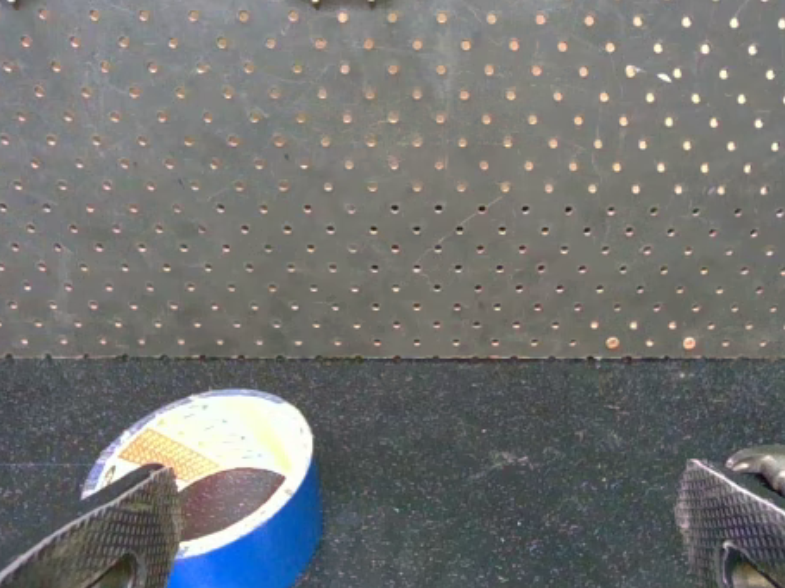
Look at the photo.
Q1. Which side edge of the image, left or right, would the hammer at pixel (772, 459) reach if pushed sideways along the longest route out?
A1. Left

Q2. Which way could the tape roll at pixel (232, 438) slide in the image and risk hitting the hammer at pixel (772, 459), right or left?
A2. Right

